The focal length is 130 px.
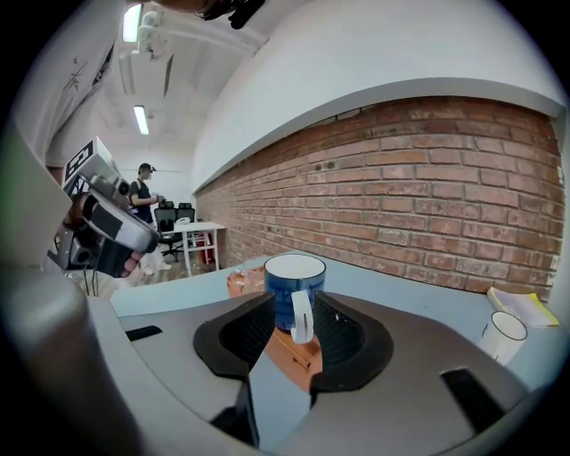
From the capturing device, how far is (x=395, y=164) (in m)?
0.381

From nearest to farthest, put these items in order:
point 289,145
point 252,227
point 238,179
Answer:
point 289,145
point 252,227
point 238,179

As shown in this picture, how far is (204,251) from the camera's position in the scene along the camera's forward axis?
204.0cm

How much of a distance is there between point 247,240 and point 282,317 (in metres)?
1.110

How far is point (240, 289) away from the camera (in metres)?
0.237

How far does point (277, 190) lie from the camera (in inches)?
33.21

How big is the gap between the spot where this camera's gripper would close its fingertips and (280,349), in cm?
11.1

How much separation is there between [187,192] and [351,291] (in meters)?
4.622

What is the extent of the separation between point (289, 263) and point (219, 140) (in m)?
1.808

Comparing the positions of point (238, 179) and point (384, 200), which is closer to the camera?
point (384, 200)

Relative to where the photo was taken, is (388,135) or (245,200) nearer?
(388,135)

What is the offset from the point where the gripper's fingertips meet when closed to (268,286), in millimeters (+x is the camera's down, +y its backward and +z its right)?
(15, -40, -17)

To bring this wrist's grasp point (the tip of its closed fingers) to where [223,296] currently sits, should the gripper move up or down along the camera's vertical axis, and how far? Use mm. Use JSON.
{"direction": "down", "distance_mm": 129}

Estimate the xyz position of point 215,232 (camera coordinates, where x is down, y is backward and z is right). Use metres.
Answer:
(0.072, -1.506, -0.895)

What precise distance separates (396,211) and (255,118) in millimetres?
985

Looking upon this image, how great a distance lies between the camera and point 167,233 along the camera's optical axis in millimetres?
2181

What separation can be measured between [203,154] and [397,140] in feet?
9.217

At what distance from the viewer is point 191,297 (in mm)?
287

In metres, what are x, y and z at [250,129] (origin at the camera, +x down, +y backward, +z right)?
(-0.680, -0.805, -0.270)

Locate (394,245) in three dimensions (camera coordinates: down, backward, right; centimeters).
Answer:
(6.6, -41.0, 37.3)

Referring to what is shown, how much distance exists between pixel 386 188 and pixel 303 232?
44.1 centimetres

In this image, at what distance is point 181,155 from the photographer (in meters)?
3.080

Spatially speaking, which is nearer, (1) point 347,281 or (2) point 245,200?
(1) point 347,281

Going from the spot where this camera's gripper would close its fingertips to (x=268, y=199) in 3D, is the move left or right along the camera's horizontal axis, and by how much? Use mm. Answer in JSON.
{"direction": "left", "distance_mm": 137}

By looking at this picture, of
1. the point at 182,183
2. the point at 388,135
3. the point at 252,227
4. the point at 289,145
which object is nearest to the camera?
the point at 388,135

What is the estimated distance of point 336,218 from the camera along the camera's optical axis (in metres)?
0.573

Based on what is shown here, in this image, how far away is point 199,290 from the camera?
32.0 cm
